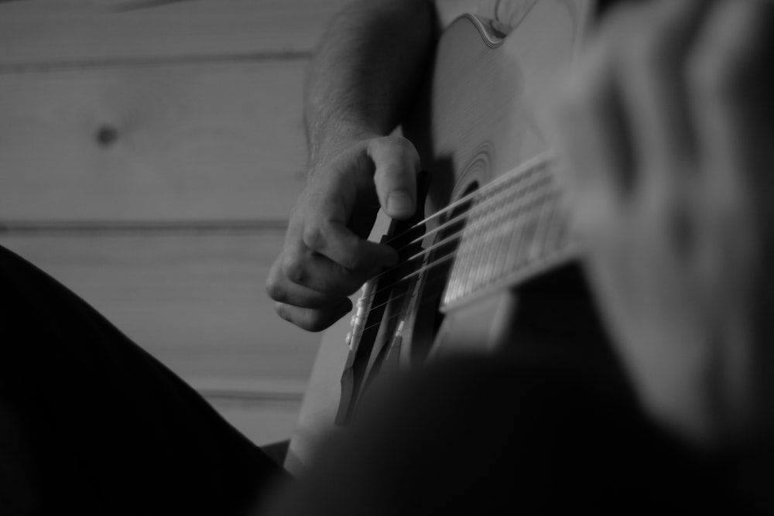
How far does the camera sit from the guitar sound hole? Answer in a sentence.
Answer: I'd say 639 mm.
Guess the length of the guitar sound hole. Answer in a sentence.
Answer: It's 100 mm long.
